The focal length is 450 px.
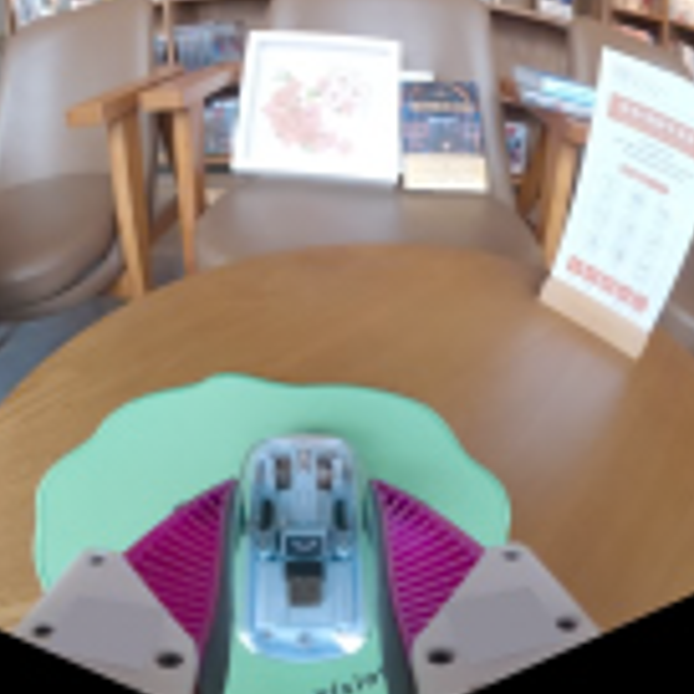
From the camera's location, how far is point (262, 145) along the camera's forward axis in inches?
29.14

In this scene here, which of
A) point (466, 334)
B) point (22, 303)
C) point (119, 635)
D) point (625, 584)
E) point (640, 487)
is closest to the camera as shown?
point (119, 635)

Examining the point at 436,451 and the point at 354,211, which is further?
the point at 354,211

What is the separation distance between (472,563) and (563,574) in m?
0.14

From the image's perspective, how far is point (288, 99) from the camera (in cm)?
73.0

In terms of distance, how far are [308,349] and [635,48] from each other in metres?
1.06

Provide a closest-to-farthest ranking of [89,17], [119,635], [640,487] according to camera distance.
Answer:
[119,635]
[640,487]
[89,17]

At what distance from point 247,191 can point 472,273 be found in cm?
46.9

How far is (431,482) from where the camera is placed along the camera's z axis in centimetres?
23.5

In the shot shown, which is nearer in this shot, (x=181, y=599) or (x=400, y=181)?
(x=181, y=599)

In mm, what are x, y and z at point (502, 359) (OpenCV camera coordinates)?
(112, 10, 309)

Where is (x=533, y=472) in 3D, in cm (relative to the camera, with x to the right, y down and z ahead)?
(11.1, 7.5, 24.2)

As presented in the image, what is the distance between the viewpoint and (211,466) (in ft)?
0.76

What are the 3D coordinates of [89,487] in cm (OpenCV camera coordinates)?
(-14.0, 8.1, 20.9)

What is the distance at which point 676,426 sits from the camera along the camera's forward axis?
26.4 cm

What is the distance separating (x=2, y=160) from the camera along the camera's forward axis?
0.76 m

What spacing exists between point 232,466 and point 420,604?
0.17 m

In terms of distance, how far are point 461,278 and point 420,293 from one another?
49mm

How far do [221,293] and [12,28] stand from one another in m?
2.21

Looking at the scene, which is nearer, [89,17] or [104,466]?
[104,466]

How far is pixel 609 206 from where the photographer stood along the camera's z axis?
28.9cm

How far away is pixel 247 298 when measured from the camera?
0.34m

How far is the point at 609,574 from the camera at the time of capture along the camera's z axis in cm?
18.9
